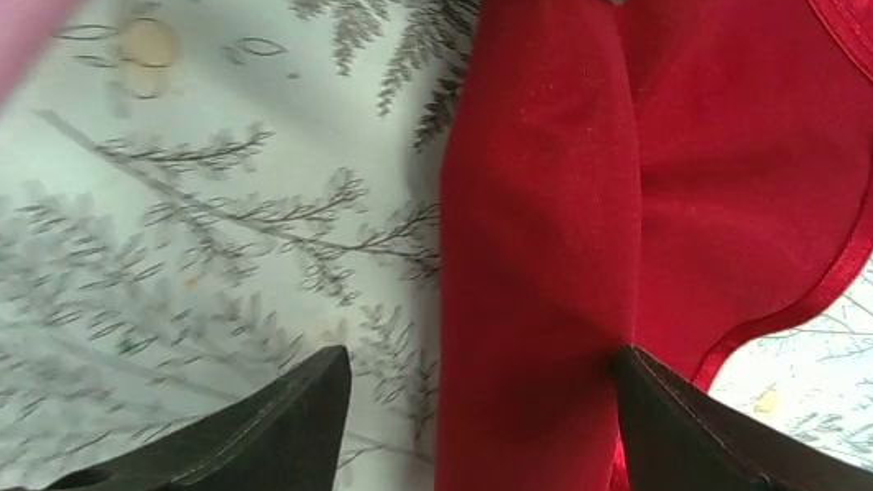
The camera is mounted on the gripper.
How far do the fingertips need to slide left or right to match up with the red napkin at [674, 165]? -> 5.6 cm right.
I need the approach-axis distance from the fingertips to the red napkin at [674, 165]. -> Roughly 6.6 cm.
